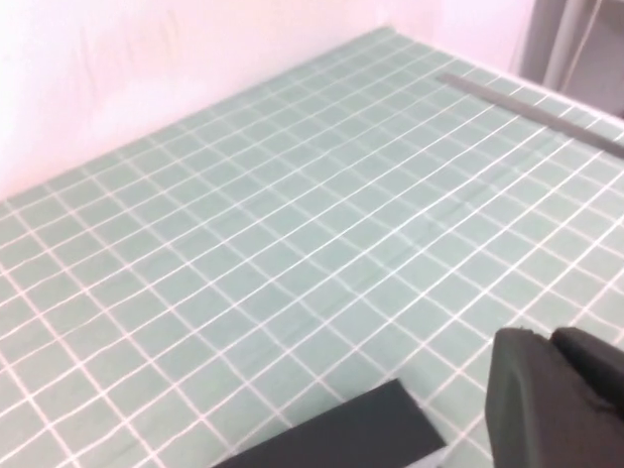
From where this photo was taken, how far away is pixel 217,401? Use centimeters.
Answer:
52.0
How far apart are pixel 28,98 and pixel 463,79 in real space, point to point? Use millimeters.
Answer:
596
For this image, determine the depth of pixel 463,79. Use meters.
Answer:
0.921
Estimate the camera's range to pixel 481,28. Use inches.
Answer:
49.9
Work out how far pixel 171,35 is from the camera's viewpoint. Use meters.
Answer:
0.791
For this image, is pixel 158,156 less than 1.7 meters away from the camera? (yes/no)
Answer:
Yes.
